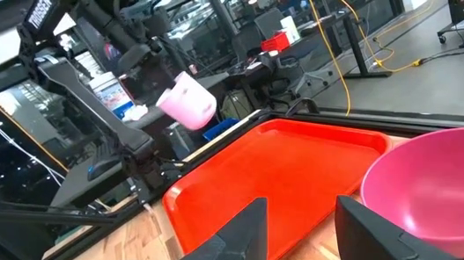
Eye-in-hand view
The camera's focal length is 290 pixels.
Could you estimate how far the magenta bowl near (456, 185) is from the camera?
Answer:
Estimated at 306 mm.
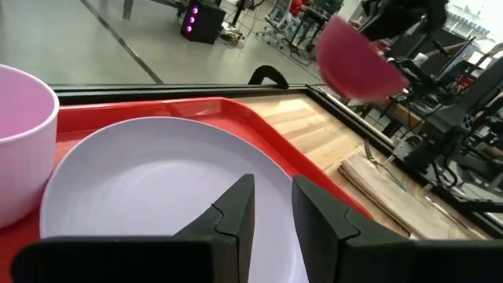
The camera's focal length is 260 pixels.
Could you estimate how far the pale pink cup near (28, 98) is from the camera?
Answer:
Estimated at 183 mm.
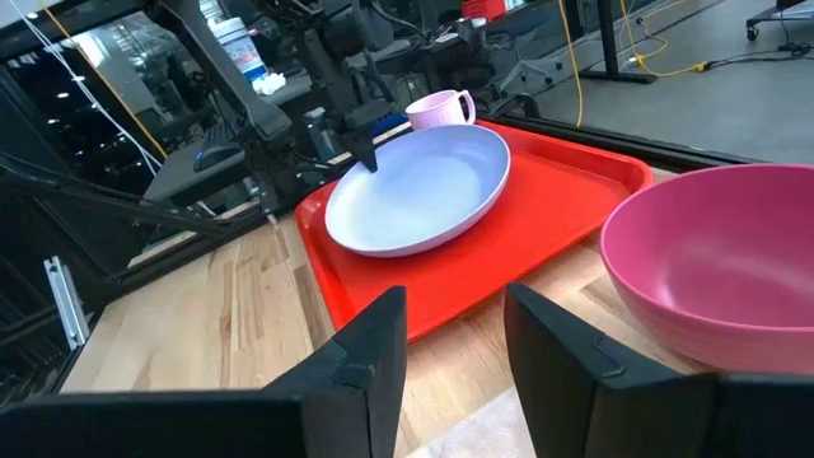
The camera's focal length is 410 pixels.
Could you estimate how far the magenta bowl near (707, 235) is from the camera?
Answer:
Estimated at 297 mm.
